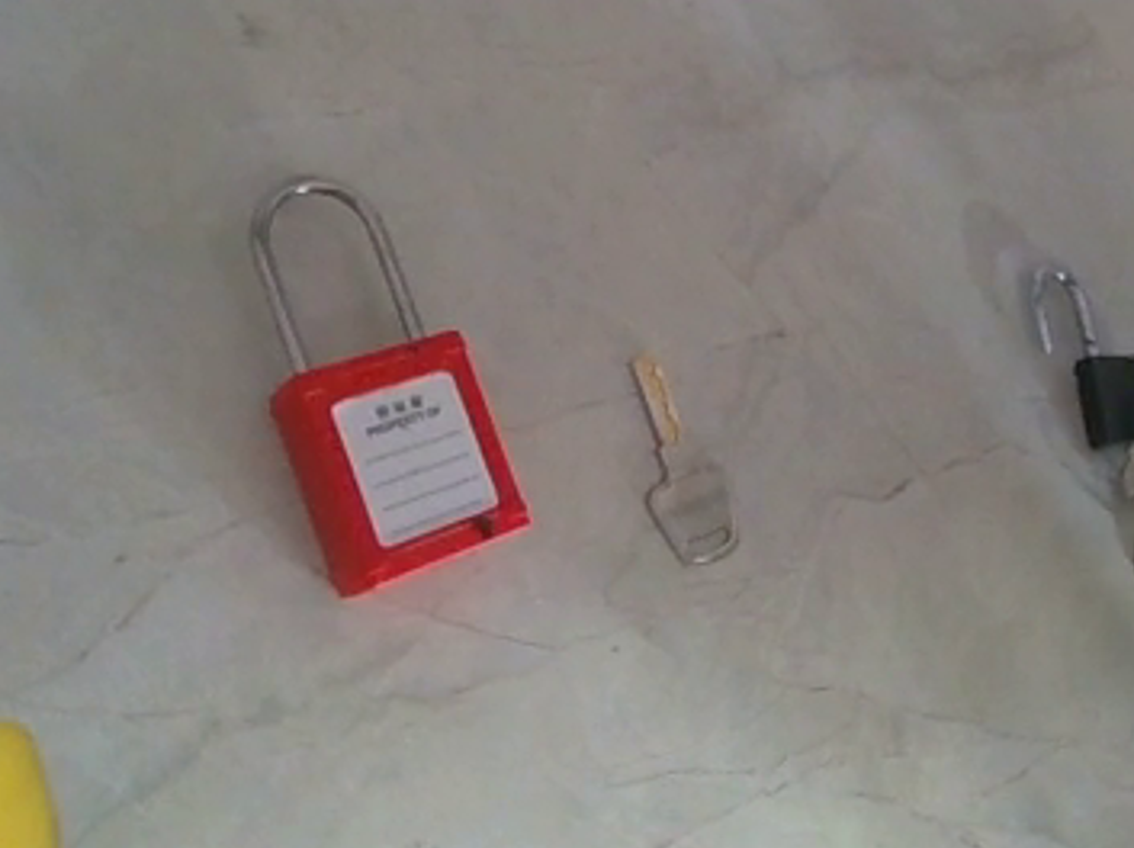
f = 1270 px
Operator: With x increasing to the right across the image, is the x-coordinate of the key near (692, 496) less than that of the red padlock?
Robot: no
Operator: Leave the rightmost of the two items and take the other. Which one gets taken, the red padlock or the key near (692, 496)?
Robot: the red padlock
